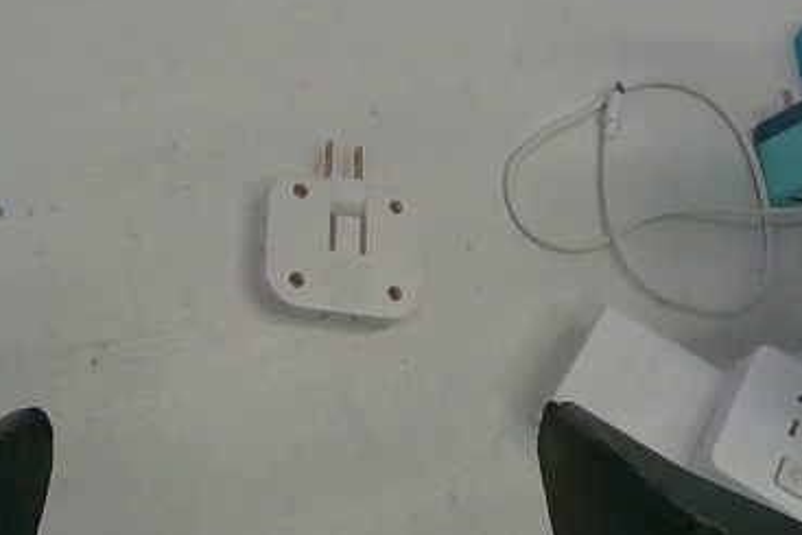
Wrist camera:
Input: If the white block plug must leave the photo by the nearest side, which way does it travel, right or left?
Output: right
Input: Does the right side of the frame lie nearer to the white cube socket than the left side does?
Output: yes
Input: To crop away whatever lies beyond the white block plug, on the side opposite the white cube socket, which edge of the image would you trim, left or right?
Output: left
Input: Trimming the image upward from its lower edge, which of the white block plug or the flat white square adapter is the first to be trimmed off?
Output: the white block plug
